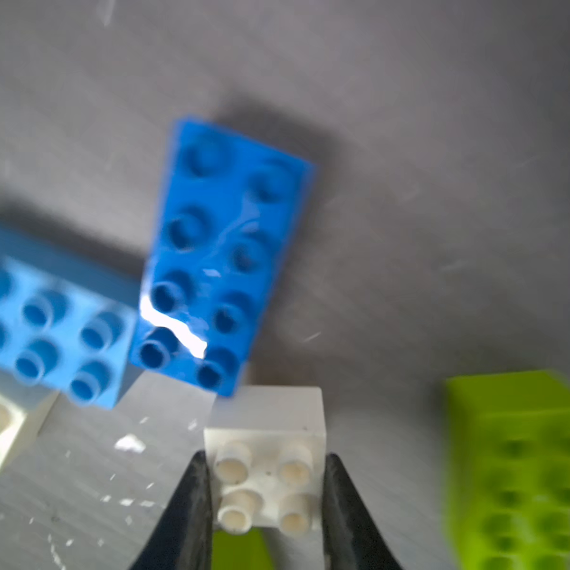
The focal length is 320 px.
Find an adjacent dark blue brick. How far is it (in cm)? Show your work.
Location: (225, 256)
Opposite edges: (169, 376), (250, 138)
Apparent size = sqrt((250 - 169)^2 + (376 - 138)^2) = 251 px
Physical size ≈ 6.1 cm
Depth = focal length * physical size / apparent size = 320 * 6.1 / 251 = 7.8 cm
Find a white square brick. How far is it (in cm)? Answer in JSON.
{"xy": [266, 486], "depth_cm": 8.5}
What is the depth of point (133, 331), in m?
0.087
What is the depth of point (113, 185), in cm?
9.5
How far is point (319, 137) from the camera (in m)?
0.087
